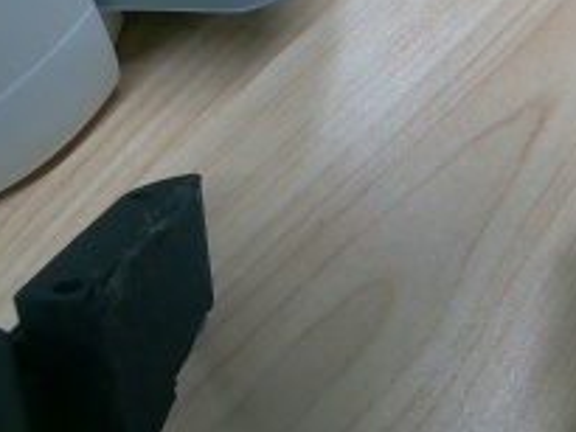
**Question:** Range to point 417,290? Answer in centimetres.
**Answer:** 10.3 cm

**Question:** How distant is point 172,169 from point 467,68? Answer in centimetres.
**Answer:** 6.2 cm

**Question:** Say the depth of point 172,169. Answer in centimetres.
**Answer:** 12.0 cm

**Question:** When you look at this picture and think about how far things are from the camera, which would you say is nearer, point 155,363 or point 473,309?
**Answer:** Point 155,363

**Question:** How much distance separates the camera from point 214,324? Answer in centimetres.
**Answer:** 10.5 cm

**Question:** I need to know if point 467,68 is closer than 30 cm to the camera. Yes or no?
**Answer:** Yes

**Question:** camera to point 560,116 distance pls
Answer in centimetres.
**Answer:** 11.5 cm

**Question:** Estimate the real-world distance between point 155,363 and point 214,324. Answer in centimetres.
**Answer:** 2.6 cm

